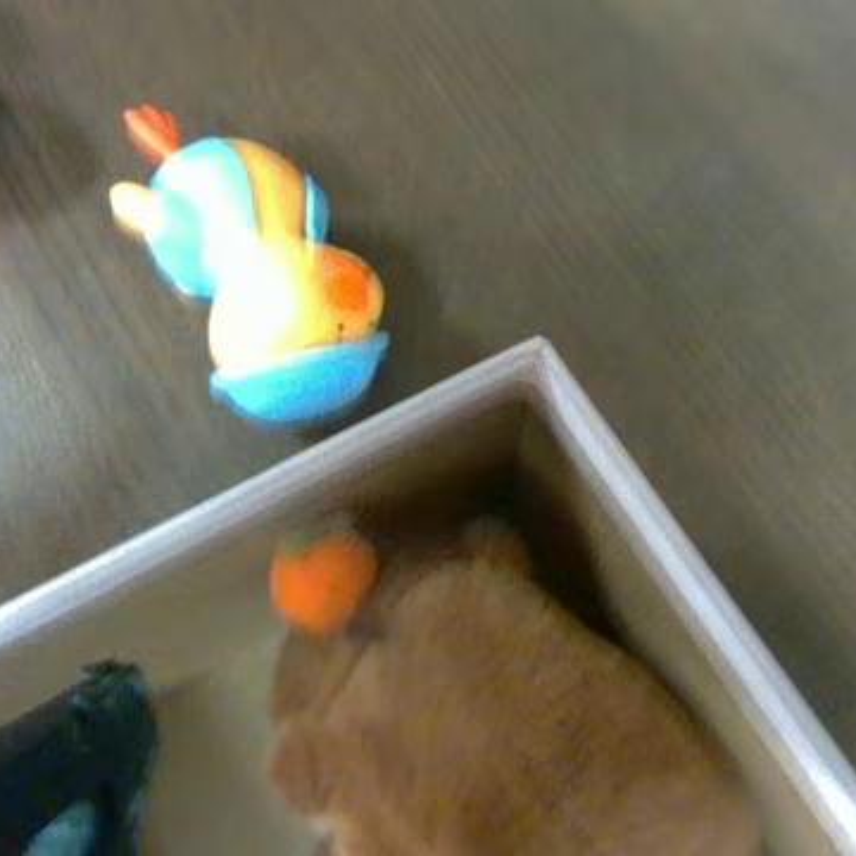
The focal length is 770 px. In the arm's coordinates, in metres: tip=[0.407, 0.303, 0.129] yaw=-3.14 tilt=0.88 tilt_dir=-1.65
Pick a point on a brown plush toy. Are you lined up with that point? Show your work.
Brown plush toy: pixel (483, 738)
Where the gripper would land if it went straight down: (473, 740)
Offset right in the image ≈ 0.002 m
Offset up in the image ≈ 0.000 m
Image right, in the arm's axes = (cos(yaw), sin(yaw)) = (cos(-3.14), sin(-3.14)) = (-1.000, -0.002)
Image up, in the arm's axes = (-sin(yaw), cos(yaw)) = (0.002, -1.000)
Move = offset right * image right + offset up * image up = 0.002 * (-1.000, -0.002) + 0.000 * (0.002, -1.000) = (-0.002, 0.000) m
New position = tip + move = (0.407, 0.303) + (-0.002, 0.000) = (0.405, 0.303) m
Distance to move = sqrt((-0.002)^2 + 0.000^2) = 0.002 m
Lined up (within 0.02 m)? 0.002 < 0.02, so yes
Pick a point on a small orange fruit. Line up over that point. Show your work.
Small orange fruit: pixel (326, 559)
Where the gripper would land if it went straight down: (473, 740)
Offset right in the image ≈ -0.033 m
Offset up in the image ≈ 0.036 m
Image right, in the arm's axes = (cos(yaw), sin(yaw)) = (cos(-3.14), sin(-3.14)) = (-1.000, -0.002)
Image up, in the arm's axes = (-sin(yaw), cos(yaw)) = (0.002, -1.000)
Move = offset right * image right + offset up * image up = -0.033 * (-1.000, -0.002) + 0.036 * (0.002, -1.000) = (0.033, -0.036) m
New position = tip + move = (0.407, 0.303) + (0.033, -0.036) = (0.440, 0.267) m
Distance to move = sqrt(0.033^2 + (-0.036)^2) = 0.049 m
Lined up before moving (within 0.02 m)? 0.049 >= 0.02, so no
